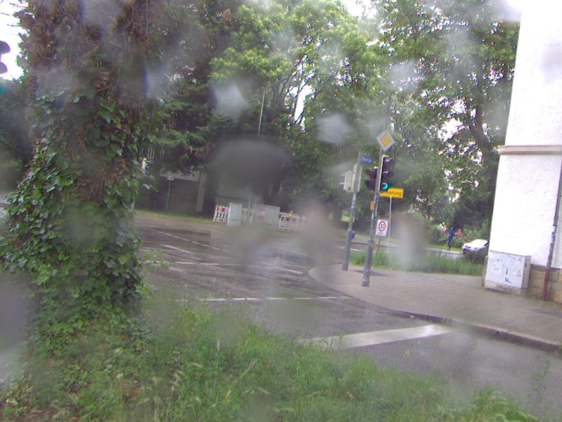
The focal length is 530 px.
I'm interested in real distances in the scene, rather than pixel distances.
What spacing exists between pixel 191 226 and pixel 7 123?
19.5 m

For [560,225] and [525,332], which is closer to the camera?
[525,332]

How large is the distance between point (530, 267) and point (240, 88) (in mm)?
23881

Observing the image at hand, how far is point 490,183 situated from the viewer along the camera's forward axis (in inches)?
897

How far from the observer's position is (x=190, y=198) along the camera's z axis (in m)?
50.4

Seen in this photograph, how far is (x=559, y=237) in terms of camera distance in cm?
1243

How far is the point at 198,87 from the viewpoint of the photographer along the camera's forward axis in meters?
37.2

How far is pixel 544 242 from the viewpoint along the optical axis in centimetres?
1278

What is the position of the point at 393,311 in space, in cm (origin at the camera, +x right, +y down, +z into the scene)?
(224, 191, 1022)

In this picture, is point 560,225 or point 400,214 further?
point 400,214

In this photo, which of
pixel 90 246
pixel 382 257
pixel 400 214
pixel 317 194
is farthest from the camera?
pixel 400 214

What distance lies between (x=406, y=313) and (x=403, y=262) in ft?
25.0

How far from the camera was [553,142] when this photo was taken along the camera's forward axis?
42.0 feet

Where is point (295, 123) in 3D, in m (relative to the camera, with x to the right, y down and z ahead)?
(1.16, -5.92, 37.89)

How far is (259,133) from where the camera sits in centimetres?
3351

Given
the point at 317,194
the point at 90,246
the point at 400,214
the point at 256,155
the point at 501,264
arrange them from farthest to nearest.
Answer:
the point at 400,214 → the point at 317,194 → the point at 256,155 → the point at 501,264 → the point at 90,246

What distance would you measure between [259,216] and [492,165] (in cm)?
1514

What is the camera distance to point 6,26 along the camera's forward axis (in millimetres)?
7710

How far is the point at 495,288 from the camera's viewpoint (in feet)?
43.9

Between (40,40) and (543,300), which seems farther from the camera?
(40,40)

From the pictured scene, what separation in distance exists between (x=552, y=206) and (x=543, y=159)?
1.25m

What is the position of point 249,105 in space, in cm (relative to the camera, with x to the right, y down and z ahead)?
(-183, -636, 3400)

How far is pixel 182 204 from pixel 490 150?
33987 millimetres
